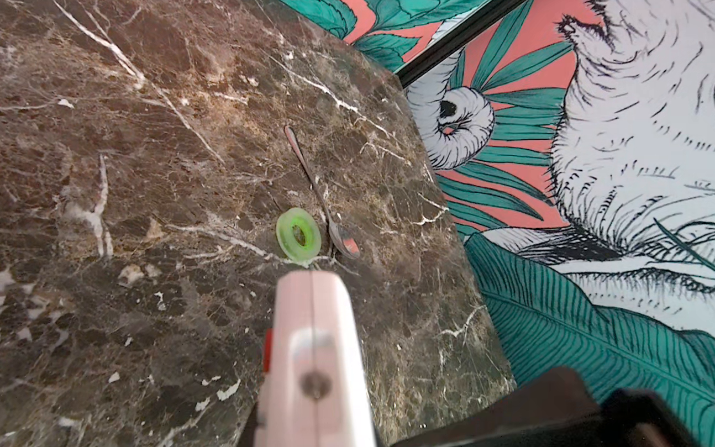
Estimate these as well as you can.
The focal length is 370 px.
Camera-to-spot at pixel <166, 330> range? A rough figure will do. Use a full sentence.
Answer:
The spot at pixel <166, 330> lies at roughly 0.24 m from the camera.
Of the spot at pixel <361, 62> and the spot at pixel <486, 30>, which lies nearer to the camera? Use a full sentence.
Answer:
Depth-wise, of the spot at pixel <361, 62> and the spot at pixel <486, 30>, the nearer is the spot at pixel <361, 62>.
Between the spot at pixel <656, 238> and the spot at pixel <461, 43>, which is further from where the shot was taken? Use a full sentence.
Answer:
From the camera's viewpoint, the farther of the spot at pixel <461, 43> and the spot at pixel <656, 238> is the spot at pixel <461, 43>.
